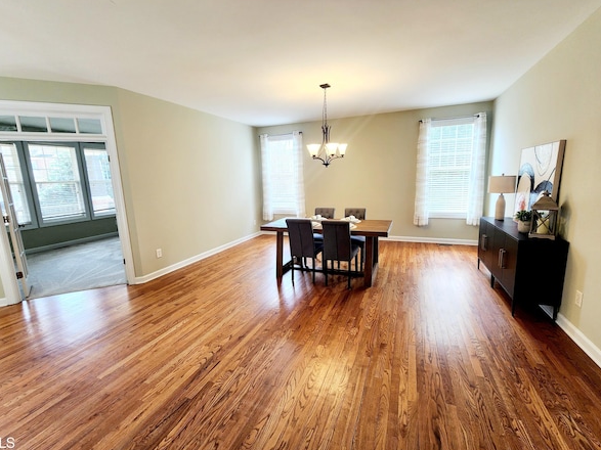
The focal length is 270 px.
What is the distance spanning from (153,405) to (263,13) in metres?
2.85

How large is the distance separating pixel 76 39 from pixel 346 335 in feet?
11.4

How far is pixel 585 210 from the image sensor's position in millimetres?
2177

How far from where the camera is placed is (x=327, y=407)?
1721 mm

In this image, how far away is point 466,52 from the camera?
2.67m

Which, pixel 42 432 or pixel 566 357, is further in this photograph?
pixel 566 357

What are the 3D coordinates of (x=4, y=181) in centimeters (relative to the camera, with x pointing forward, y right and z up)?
(336, -363, 54)

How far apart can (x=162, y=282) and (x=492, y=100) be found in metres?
6.16

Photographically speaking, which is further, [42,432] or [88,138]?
[88,138]

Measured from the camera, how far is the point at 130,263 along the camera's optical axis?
150 inches

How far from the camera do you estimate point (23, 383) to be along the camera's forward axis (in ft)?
6.76

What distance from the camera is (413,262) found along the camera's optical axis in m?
4.40

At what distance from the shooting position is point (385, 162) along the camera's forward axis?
5.55 m

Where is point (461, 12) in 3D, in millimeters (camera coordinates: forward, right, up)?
(2001, 1229, 1625)

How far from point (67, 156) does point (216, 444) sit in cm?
722

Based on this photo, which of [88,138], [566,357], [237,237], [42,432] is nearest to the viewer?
[42,432]

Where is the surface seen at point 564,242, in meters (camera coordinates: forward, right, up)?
(2.39, 2.39, -0.16)

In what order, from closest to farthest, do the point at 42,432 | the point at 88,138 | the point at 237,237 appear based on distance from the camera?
the point at 42,432 → the point at 88,138 → the point at 237,237

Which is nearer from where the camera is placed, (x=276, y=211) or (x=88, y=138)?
(x=88, y=138)

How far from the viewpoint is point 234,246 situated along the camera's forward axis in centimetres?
581

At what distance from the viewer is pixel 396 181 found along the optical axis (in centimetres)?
553

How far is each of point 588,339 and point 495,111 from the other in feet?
12.8

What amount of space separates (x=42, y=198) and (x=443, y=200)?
841cm
